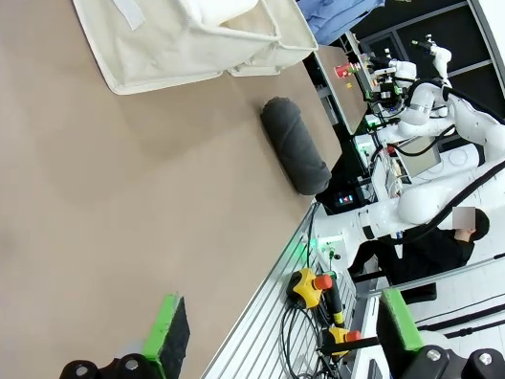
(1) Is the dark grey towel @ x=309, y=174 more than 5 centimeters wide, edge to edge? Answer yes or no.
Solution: yes
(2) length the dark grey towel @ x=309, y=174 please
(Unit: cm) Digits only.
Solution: 21.0
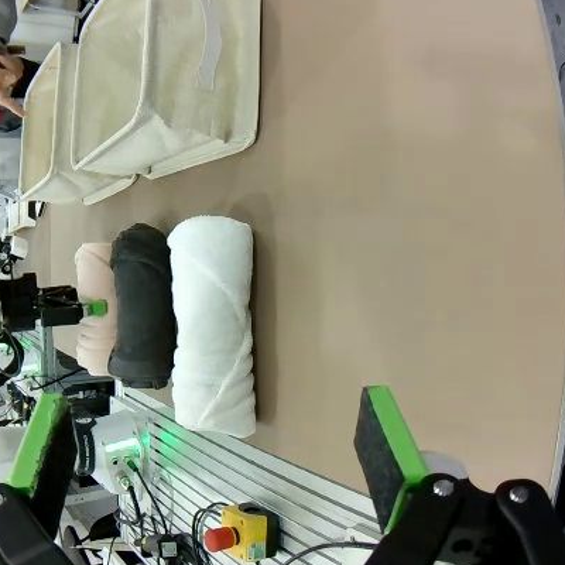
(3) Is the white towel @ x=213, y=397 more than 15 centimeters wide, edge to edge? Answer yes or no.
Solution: no
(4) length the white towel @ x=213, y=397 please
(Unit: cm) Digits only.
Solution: 20.6
